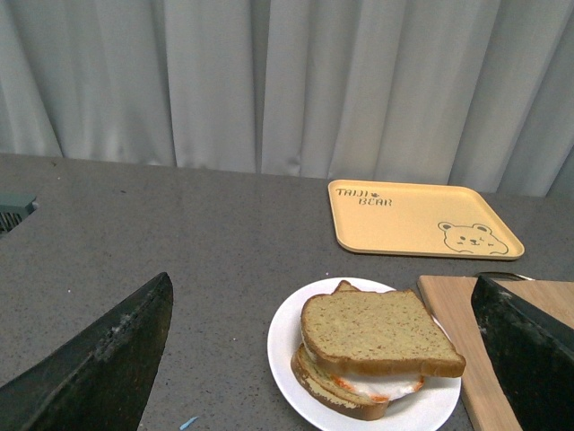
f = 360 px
how far do the fingers have to go forward to get to the plate at x=423, y=410
Measure in m. Reply in plain English. Approximately 0.120 meters.
Identify whether the plate at x=423, y=410 is left or right of the gripper in the image. Reply in plain English. The plate at x=423, y=410? right.
In the wrist cam, what up/down offset separates the end effector's pointing axis from the plate at x=423, y=410 in m? Reply in plain English. Shift 0.248 meters down to line up.
